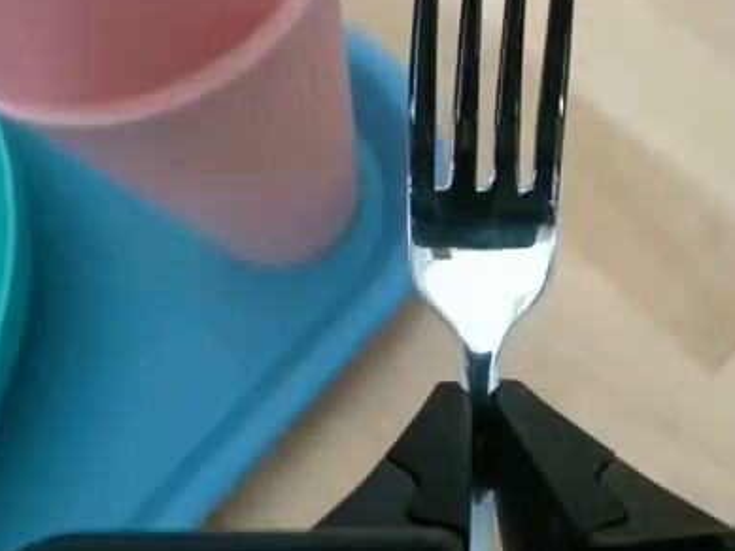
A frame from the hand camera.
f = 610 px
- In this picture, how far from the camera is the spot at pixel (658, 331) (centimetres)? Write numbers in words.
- nineteen centimetres
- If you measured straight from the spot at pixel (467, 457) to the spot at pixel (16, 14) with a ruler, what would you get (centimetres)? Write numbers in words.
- fifteen centimetres
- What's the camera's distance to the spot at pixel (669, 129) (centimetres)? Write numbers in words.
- twenty-one centimetres
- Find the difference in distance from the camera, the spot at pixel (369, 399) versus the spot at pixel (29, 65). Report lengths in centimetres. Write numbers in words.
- four centimetres
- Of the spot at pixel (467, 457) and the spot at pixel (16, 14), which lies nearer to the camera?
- the spot at pixel (467, 457)
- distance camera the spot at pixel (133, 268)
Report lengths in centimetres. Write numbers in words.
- twenty-two centimetres
